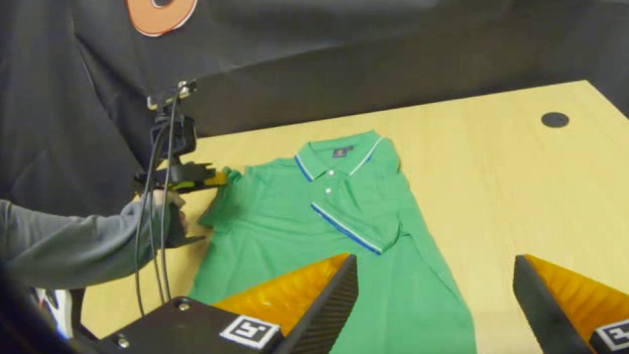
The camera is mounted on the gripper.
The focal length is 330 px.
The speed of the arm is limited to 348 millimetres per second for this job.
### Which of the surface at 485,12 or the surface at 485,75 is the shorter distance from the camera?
surface at 485,12

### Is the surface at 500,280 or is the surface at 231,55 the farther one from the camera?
surface at 231,55

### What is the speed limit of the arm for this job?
The speed limit of the arm is 348 millimetres per second.

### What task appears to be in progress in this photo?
A garment appears to be in the process of being folded.

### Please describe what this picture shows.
A green polo shirt with blue and white trim lies on a light wooden table in front of a black backdrop, with gripper devices and a person's arm in view.

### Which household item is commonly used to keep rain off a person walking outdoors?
An umbrella

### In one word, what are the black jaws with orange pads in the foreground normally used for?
Gripping

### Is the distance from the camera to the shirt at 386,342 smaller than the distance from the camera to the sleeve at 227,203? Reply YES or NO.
YES

